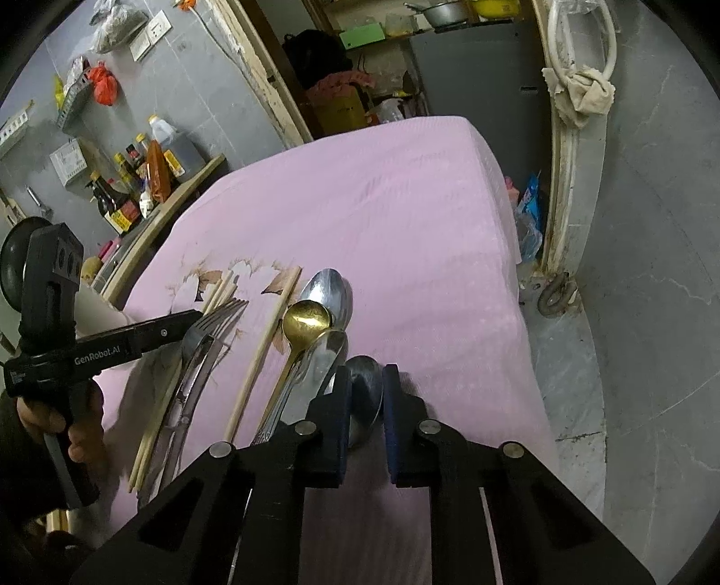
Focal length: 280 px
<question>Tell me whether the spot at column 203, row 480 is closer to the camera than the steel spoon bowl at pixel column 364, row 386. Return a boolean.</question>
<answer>true</answer>
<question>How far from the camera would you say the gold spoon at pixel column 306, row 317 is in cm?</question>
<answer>Roughly 15.1 centimetres.</answer>
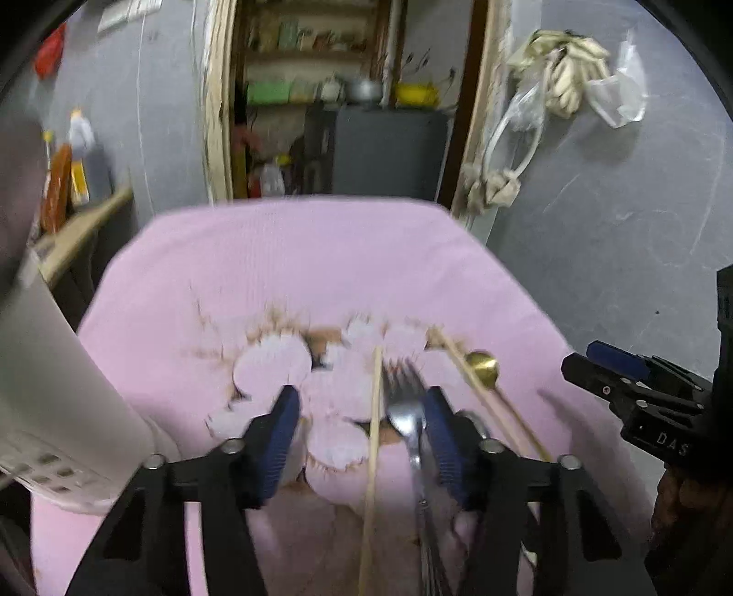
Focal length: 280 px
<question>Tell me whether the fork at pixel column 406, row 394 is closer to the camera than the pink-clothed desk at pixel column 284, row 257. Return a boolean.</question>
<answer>true</answer>
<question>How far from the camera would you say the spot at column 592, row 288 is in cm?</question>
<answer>Roughly 52.0 centimetres.</answer>
